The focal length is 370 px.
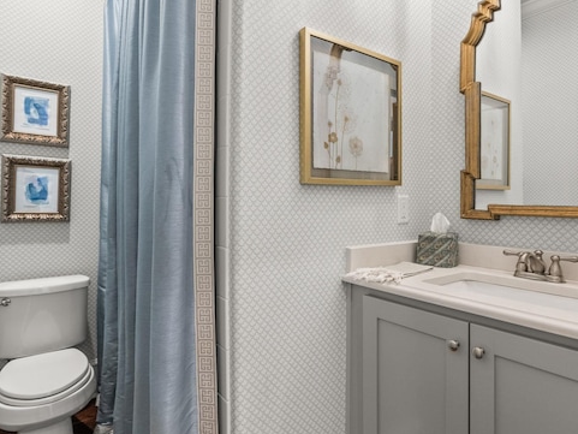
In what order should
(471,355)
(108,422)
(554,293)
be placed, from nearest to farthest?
(471,355), (554,293), (108,422)

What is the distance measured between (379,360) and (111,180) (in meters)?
1.43

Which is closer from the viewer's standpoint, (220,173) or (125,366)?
(220,173)

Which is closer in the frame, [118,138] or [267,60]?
[267,60]

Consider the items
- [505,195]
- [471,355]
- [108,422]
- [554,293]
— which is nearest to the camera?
[471,355]

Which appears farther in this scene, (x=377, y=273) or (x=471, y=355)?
(x=377, y=273)

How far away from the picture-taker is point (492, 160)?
4.93 ft

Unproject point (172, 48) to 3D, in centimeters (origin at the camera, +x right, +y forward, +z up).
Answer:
(-37, 118, 54)

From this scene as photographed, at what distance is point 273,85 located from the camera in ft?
3.98

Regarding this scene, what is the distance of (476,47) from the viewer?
152cm

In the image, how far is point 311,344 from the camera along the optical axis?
1.34m

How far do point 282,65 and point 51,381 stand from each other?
60.3 inches

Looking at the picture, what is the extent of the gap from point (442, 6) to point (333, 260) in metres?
1.29

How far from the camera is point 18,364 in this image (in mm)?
1680

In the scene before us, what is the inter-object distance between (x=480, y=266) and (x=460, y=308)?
607 mm

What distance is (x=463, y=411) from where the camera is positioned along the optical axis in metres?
1.06

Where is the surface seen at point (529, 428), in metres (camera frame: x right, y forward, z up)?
(0.60, 0.92, -0.53)

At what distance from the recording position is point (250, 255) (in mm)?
1179

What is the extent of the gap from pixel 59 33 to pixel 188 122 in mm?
1473

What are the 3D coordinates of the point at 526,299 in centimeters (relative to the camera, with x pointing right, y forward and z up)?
(84, 129, -29)

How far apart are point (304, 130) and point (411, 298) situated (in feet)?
2.17

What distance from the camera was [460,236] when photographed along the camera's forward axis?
1.63 m

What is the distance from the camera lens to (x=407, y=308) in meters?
1.21
